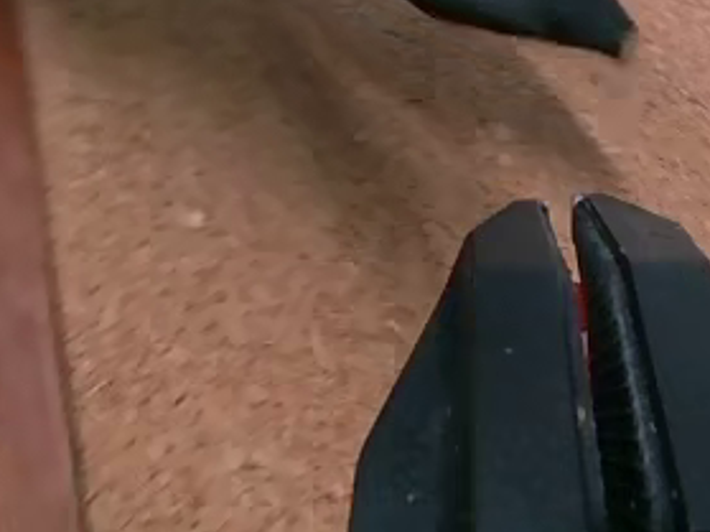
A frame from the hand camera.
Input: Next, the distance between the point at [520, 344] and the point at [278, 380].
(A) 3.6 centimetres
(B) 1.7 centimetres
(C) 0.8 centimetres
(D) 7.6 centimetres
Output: (D) 7.6 centimetres
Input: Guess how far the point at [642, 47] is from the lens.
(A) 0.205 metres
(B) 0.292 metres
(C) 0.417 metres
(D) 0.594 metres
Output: (A) 0.205 metres
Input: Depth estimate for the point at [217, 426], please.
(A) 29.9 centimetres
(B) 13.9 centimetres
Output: (B) 13.9 centimetres
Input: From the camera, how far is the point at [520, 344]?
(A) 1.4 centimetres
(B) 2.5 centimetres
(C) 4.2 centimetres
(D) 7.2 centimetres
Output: (D) 7.2 centimetres
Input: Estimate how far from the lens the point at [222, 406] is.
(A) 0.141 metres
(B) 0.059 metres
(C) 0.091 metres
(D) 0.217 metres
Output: (A) 0.141 metres
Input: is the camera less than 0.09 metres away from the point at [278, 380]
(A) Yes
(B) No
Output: (B) No
